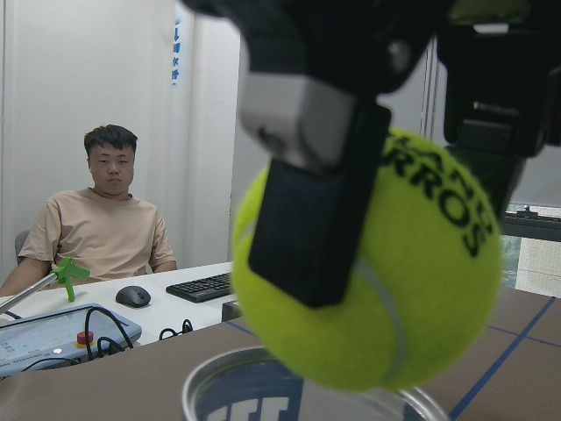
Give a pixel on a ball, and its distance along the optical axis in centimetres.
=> (412, 290), 7.5 cm
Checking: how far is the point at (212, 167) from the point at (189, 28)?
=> 82.7 cm.
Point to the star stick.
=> Not in view.
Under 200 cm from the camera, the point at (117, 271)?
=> Yes.
